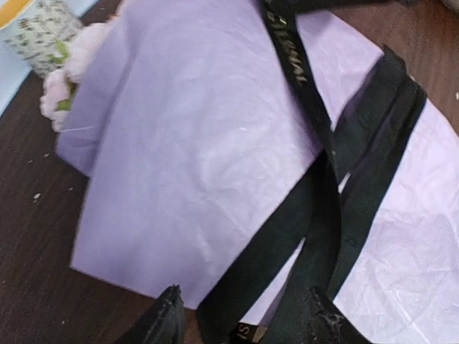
Which side of the fingers is the lilac paper at (187, 149) on, and how far over (m)? Leave out the unit. Count left as positive. 0.033
Tell me the along-axis distance from the gripper's tips to the lilac paper at (187, 149). Report lengths in m. Leave out the unit. 0.078
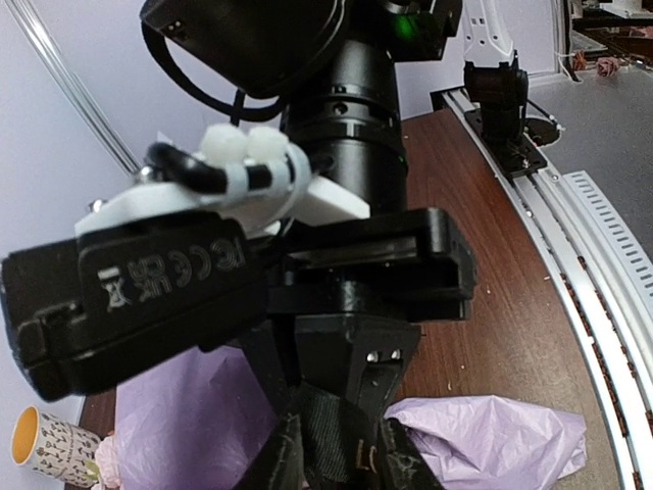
Which side of the fingers is the black ribbon at (329, 434) on, and how far over (m)? Leave out the unit. Count left as positive. 0.003
